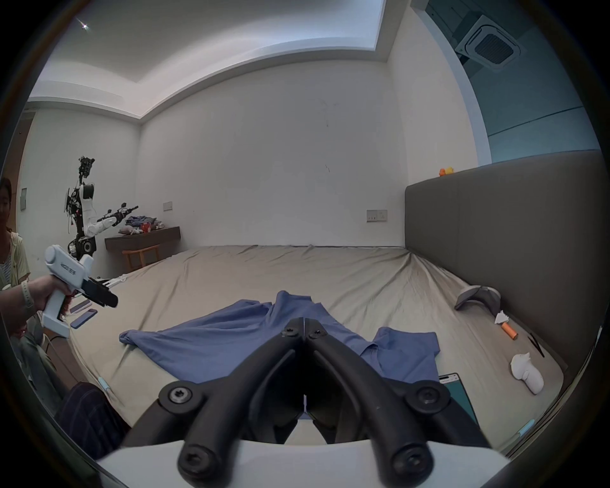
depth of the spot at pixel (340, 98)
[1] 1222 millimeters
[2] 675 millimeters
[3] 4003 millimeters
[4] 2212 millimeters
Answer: 1
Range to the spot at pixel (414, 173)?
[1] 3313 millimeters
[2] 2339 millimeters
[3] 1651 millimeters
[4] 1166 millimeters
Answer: 4
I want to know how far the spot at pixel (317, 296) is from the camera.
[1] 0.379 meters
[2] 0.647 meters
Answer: 2
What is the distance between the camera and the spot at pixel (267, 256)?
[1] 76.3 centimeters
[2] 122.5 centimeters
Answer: 2
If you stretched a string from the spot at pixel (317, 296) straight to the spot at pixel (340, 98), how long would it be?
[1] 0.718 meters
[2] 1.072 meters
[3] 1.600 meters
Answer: 3
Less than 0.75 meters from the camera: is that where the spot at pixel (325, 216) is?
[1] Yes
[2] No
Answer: 2
